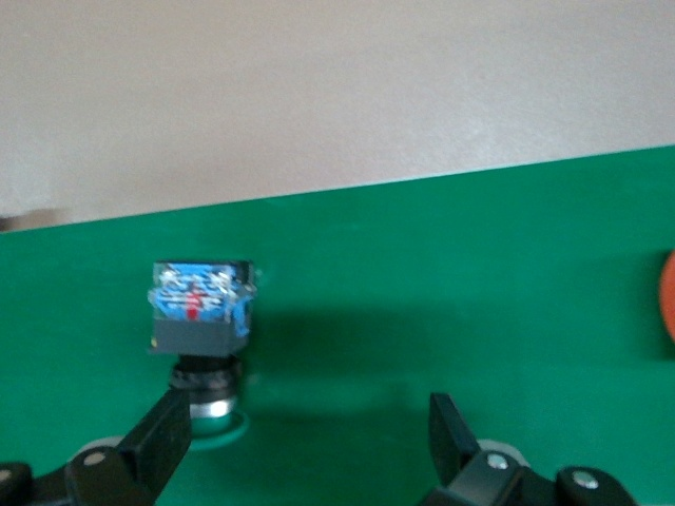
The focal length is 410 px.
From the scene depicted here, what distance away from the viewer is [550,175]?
0.17 metres

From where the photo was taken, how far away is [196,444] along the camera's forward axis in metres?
0.19

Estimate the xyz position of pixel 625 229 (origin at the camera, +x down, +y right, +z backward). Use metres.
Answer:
(-0.011, 0.119, -0.168)

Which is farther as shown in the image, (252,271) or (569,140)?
(569,140)

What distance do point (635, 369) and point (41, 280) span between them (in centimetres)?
28.0

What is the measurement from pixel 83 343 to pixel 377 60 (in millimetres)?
229

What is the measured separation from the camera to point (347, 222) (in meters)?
0.18

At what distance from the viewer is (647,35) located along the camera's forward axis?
0.23 metres

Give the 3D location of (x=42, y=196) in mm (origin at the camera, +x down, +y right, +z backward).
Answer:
(-41, -211, -286)

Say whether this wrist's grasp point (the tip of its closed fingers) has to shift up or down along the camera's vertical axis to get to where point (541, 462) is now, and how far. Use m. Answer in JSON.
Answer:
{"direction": "down", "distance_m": 0.030}

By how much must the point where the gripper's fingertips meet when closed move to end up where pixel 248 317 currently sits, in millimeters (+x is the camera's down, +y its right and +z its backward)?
(-31, -31, -20)

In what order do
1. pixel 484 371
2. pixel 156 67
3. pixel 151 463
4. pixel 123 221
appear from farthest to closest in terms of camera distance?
1. pixel 156 67
2. pixel 123 221
3. pixel 484 371
4. pixel 151 463

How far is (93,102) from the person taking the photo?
279 millimetres

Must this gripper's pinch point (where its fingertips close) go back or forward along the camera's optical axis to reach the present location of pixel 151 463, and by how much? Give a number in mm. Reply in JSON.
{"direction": "back", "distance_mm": 44}

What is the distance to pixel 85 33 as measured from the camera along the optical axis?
0.28 meters

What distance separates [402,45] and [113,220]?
0.633 feet

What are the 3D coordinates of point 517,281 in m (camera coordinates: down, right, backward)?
(0.012, 0.076, -0.175)

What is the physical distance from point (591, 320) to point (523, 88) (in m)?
0.14

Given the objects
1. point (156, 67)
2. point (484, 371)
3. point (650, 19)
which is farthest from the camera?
point (156, 67)

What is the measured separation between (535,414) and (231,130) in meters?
0.23

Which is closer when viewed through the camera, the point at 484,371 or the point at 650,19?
the point at 484,371

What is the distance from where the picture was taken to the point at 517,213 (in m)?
0.17

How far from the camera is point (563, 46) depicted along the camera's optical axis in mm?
236

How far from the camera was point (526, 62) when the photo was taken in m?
0.24

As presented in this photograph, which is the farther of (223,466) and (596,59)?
(596,59)

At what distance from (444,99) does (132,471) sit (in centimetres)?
23.7

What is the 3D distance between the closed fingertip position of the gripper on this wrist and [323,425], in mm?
32
